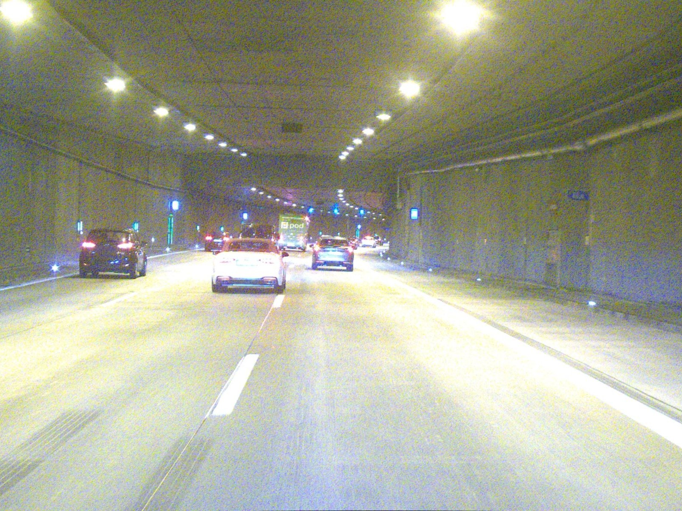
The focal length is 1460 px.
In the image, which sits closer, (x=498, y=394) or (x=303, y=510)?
(x=303, y=510)

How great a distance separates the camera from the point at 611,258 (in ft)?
111

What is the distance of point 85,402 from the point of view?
527 inches

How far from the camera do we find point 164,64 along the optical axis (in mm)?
30725

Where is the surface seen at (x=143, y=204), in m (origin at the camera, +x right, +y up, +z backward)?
(-10.42, 2.71, -77.40)

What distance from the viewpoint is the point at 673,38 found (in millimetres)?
23924

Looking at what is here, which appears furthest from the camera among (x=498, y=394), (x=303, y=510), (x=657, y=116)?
(x=657, y=116)

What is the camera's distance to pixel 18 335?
2183cm

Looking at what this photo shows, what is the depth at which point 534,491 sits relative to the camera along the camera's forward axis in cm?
890

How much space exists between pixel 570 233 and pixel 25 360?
24087 millimetres

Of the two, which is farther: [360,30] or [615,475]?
[360,30]

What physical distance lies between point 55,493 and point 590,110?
97.7 ft

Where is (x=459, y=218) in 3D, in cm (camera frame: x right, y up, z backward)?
(577, 179, -7116)

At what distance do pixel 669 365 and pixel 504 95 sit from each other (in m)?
17.9

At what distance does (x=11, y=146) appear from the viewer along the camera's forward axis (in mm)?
44057

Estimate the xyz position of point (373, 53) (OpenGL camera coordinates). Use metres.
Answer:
(0.62, 3.80, -27.58)

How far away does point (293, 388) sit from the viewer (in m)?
14.8

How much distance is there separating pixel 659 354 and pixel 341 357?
14.1 feet

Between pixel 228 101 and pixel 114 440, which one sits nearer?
pixel 114 440

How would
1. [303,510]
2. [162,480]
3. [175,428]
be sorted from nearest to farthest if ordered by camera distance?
[303,510] < [162,480] < [175,428]

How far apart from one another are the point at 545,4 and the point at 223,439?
12.6 metres

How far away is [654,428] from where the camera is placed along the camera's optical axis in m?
11.8

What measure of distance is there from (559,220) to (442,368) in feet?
80.8
